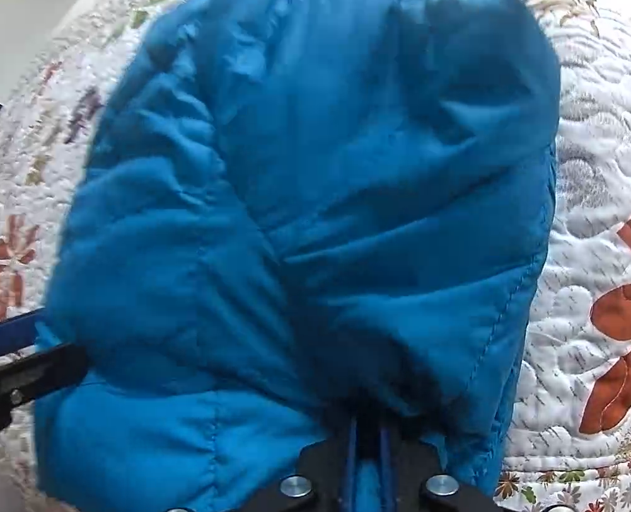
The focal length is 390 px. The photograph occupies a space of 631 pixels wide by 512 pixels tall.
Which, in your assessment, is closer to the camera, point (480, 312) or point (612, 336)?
point (480, 312)

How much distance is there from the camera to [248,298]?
4.70 inches

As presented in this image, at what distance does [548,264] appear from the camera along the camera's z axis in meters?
0.150

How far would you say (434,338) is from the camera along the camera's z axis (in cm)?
9.6

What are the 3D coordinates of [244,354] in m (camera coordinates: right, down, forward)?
(-0.023, 0.031, 0.120)

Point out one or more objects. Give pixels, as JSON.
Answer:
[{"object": "jacket", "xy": [306, 198]}]

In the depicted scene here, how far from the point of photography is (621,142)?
0.151 meters

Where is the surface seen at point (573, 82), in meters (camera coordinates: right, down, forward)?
(0.137, -0.104, 0.165)

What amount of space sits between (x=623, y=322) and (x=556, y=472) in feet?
0.248

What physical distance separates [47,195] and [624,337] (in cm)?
48.1

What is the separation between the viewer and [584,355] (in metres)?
0.135

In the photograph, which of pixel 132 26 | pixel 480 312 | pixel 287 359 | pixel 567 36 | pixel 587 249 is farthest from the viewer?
pixel 132 26

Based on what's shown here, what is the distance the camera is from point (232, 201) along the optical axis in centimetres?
12.3

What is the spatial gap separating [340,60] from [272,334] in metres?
0.090

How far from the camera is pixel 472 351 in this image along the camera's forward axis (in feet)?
0.311

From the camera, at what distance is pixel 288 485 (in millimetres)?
73

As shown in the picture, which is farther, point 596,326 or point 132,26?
point 132,26

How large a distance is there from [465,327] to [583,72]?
0.182m
